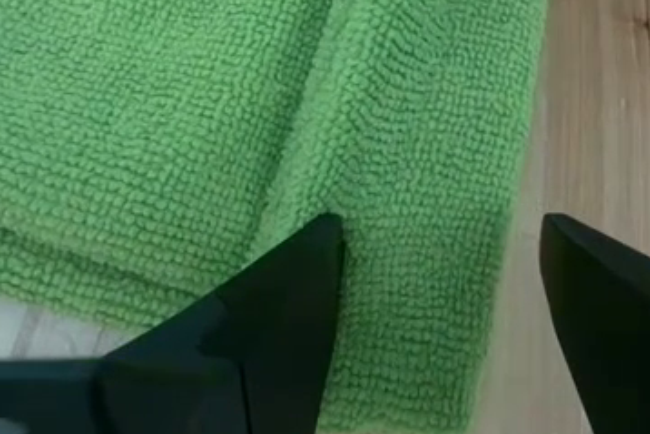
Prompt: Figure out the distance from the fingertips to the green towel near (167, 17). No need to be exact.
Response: 7 cm.

